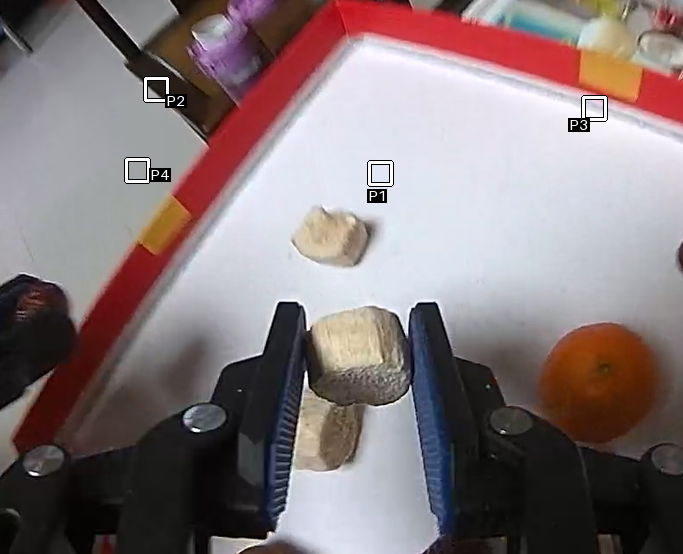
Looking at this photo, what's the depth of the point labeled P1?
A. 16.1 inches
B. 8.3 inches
B.
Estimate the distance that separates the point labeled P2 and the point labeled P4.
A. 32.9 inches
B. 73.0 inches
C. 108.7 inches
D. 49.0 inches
A.
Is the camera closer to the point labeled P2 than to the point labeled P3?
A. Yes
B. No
B.
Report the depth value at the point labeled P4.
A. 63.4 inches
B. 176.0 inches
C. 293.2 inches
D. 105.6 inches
A.
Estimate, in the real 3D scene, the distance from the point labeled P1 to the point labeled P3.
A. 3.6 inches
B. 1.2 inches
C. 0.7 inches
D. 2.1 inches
A.
